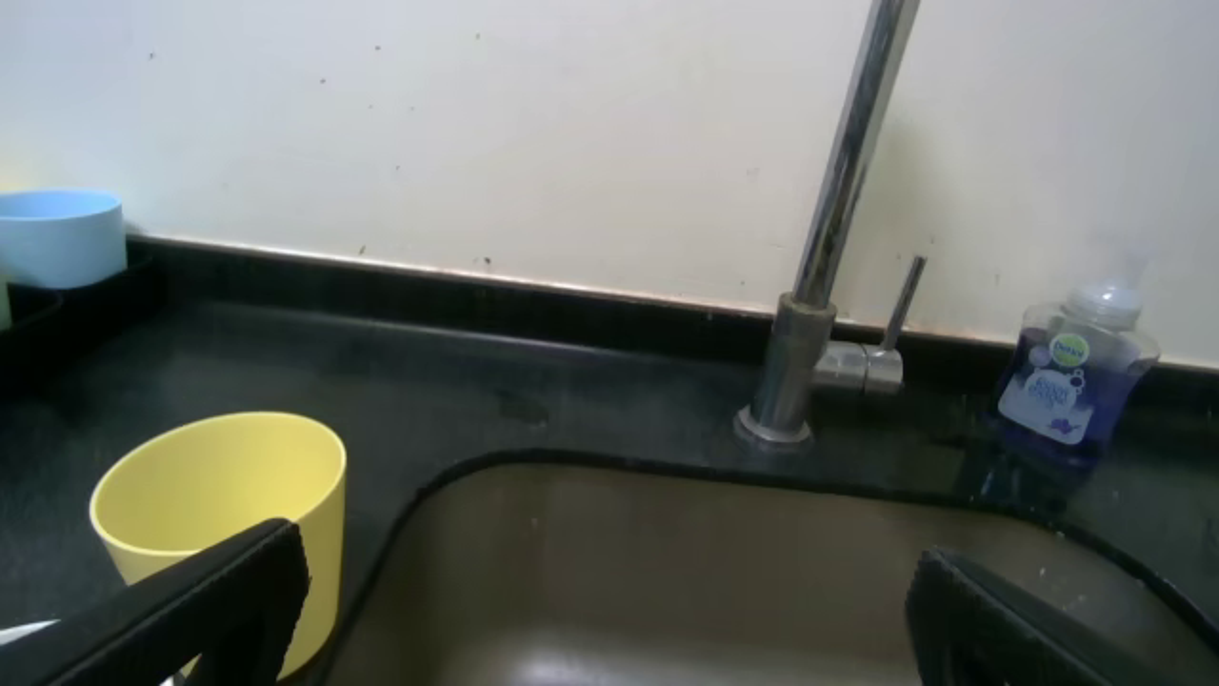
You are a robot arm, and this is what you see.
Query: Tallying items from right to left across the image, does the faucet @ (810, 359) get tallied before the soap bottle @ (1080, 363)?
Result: no
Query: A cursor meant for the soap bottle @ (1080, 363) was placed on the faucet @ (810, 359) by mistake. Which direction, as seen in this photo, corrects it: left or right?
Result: right
